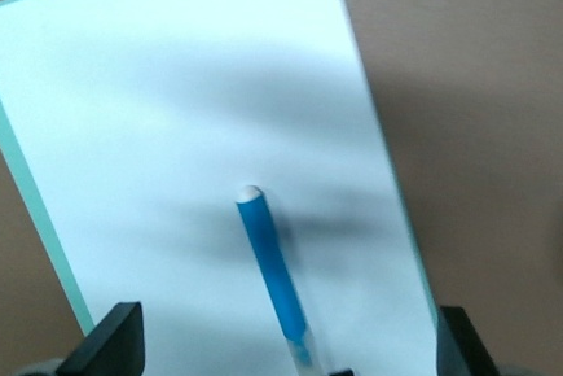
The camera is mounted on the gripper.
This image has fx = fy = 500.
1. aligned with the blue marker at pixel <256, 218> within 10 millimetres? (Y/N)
N
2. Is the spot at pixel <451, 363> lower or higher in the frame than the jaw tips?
The spot at pixel <451, 363> is lower in the frame.
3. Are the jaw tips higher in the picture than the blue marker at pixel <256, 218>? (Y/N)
N.
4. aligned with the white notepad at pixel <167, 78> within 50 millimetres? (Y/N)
N
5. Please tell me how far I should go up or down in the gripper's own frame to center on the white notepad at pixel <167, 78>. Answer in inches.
Move 3.1 inches up.
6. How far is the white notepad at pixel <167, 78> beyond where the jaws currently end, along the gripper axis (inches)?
5.5 inches in the pointing direction.
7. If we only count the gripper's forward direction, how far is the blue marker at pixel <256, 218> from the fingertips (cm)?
Looks like 13.2 centimetres.
